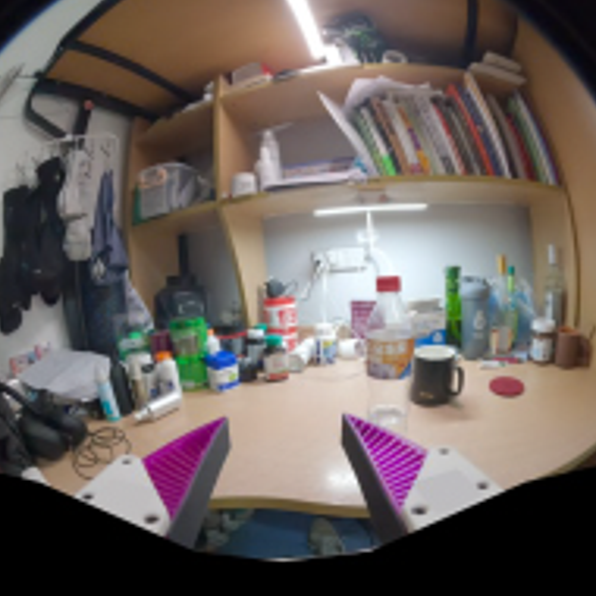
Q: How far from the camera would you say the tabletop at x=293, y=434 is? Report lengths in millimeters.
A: It's roughly 420 mm from the lens.
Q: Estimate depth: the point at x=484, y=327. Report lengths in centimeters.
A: 61.8 cm, roughly.
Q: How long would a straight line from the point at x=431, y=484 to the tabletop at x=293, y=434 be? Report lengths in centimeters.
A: They're about 39.4 cm apart.
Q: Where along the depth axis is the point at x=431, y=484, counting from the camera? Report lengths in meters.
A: The camera is 0.067 m from the point at x=431, y=484.
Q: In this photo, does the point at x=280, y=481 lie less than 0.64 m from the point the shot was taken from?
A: Yes
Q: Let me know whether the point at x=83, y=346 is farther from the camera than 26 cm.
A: Yes
